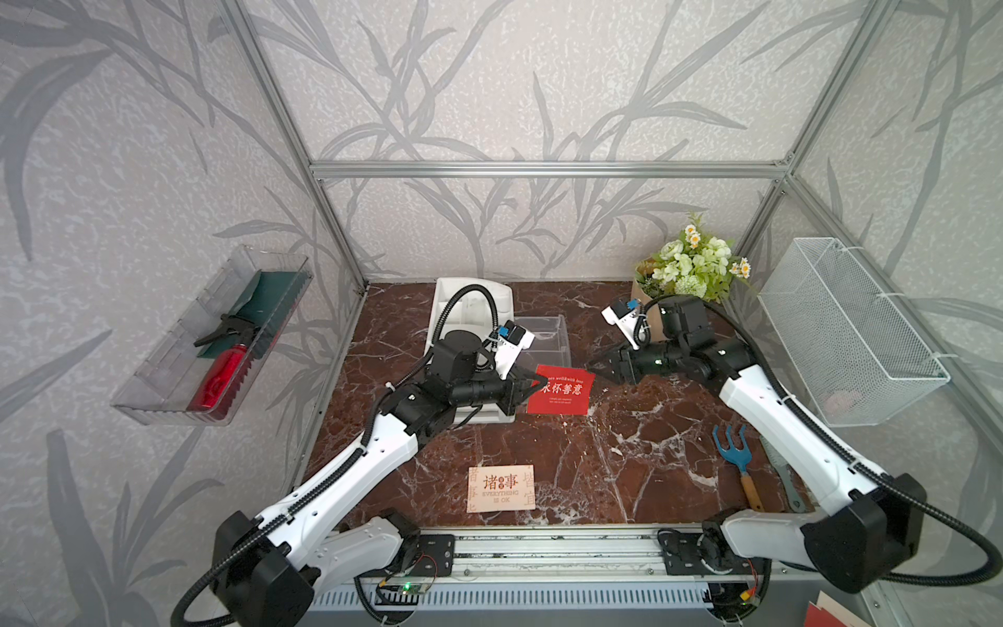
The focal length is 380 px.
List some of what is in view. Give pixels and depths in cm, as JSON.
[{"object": "pink postcard red characters", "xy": [491, 488], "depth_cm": 83.6}, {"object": "red paper at corner", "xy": [816, 616], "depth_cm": 68.6}, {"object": "white wire mesh basket", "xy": [871, 368], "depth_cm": 61.6}, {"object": "red brush in bin", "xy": [221, 386], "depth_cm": 59.0}, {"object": "black clamp in bin", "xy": [244, 328], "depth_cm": 67.2}, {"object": "green card in bin", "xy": [276, 299], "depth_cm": 69.4}]
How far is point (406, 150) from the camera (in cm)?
94.3
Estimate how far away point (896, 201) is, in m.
0.714
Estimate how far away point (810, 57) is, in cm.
79.7
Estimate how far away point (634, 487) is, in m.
0.838
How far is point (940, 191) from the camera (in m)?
0.638
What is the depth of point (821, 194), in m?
0.889
